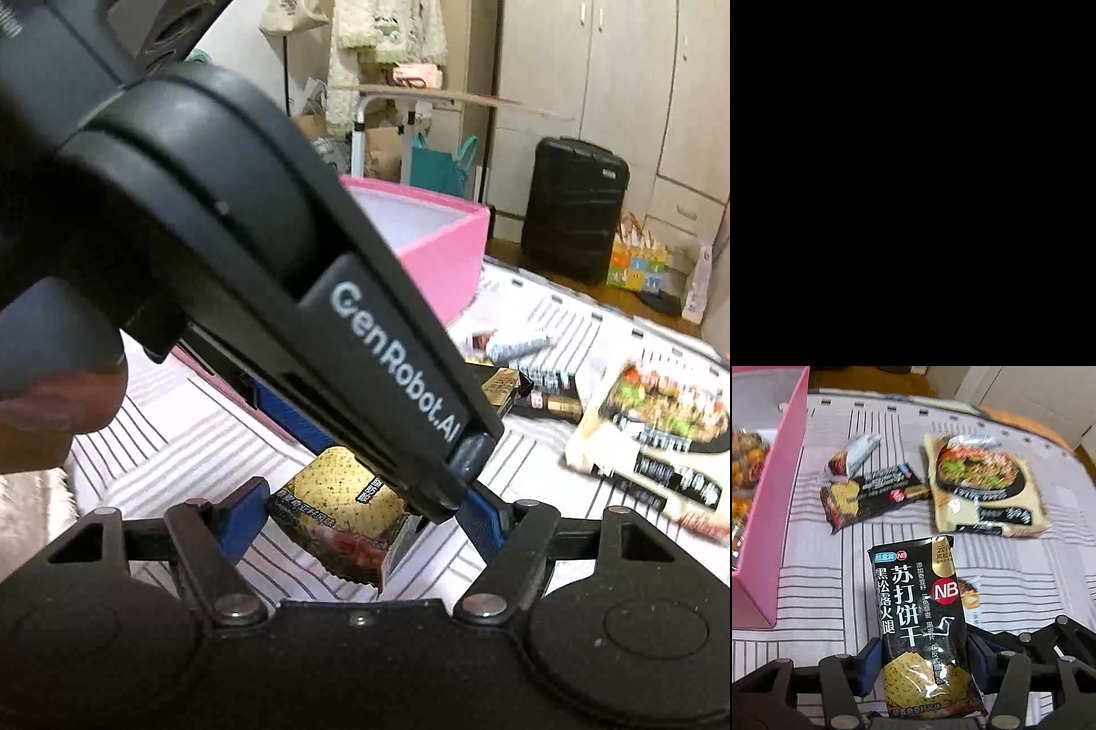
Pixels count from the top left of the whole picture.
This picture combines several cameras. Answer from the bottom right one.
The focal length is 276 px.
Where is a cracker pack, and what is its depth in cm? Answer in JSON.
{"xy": [921, 617], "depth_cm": 14.2}
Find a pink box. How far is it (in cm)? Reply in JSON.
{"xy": [769, 528], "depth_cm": 18.1}
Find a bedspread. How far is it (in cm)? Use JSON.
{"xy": [1048, 587], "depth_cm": 32.8}
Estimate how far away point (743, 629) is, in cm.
19.8
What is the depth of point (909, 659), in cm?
13.5
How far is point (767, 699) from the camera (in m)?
0.060
